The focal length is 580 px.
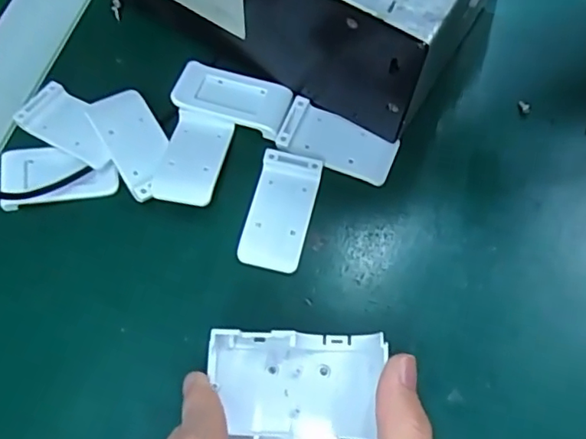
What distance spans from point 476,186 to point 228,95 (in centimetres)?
12.8

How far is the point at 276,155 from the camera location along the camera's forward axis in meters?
0.272

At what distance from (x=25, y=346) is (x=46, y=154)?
3.55 inches

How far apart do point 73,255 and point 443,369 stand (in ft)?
0.567

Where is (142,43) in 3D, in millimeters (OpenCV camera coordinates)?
(-79, -92, 302)

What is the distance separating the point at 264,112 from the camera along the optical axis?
27.8cm

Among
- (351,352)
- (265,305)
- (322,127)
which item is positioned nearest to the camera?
(351,352)

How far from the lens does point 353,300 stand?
0.253m

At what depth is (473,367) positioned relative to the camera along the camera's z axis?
243 mm

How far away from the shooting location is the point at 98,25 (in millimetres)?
306

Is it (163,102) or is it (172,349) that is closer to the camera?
(172,349)

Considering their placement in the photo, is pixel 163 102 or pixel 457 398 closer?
pixel 457 398

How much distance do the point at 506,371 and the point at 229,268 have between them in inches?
5.05

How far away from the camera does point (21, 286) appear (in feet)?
0.861

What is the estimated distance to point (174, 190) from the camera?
0.850 feet

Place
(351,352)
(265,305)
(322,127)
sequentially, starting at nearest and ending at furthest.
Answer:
(351,352) → (265,305) → (322,127)

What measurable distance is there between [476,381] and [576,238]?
93 millimetres

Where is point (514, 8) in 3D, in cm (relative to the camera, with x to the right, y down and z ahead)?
(11.8, -11.3, 30.7)

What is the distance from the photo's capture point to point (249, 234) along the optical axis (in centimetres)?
26.1

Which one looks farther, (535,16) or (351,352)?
(535,16)

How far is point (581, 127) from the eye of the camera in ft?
0.932

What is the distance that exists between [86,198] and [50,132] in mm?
38

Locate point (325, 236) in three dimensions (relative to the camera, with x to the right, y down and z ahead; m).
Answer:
(0.015, 0.008, 0.265)
